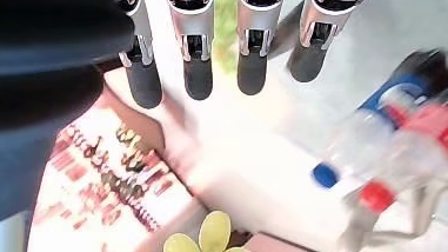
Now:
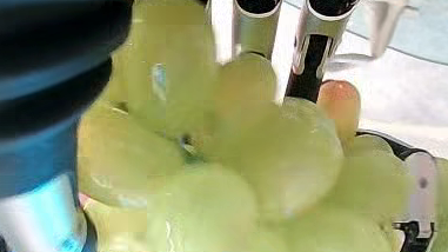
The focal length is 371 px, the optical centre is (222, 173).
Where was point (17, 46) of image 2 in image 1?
on the gripper
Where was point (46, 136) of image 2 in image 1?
on the gripper
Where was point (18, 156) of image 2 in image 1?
on the gripper
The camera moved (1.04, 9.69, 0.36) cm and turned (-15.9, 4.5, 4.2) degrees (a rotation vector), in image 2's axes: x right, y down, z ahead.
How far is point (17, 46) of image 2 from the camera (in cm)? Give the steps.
Same point in image 1: it moves with the camera, so can't triangulate
Depth ≈ 4.7 cm
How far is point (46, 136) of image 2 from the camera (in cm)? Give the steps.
Same point in image 1: it moves with the camera, so can't triangulate
Depth ≈ 5.8 cm
